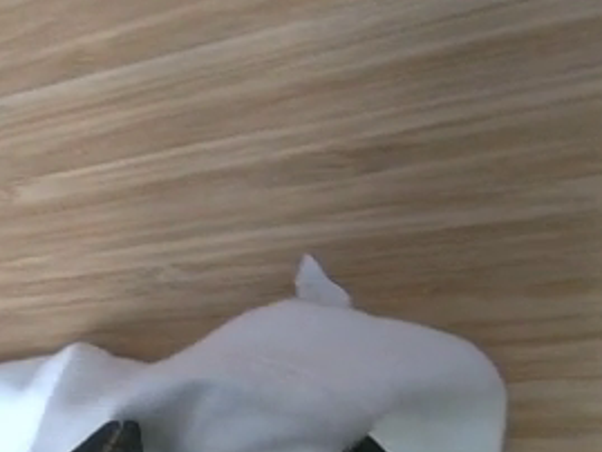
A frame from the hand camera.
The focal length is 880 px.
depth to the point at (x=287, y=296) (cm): 17
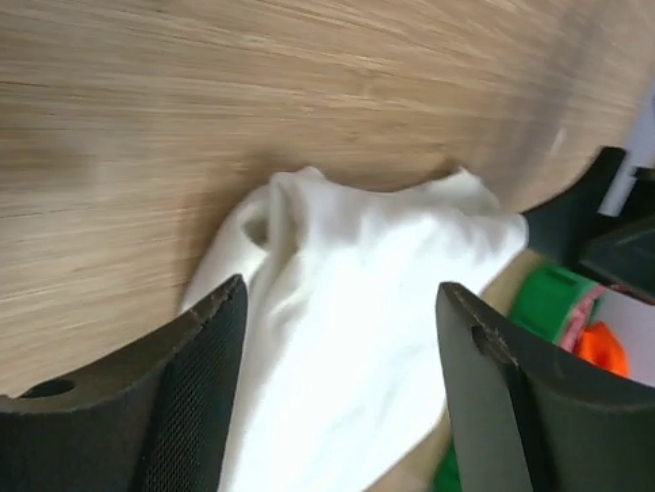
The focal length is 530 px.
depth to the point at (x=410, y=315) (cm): 28
